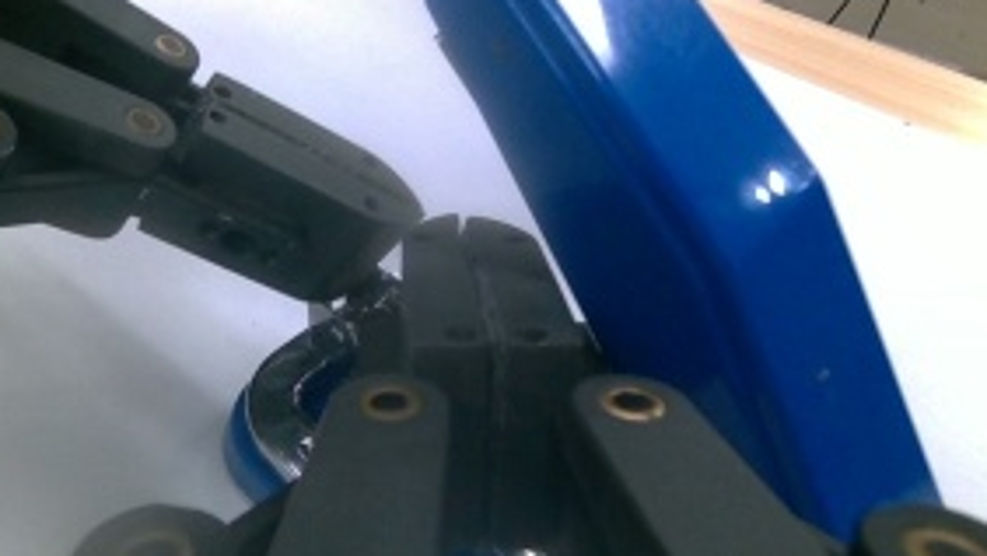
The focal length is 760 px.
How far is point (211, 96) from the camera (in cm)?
11.4
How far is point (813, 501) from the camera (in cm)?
6.9
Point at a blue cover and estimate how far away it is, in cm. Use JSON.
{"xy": [670, 183], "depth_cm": 6.9}
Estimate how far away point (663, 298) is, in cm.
7.1
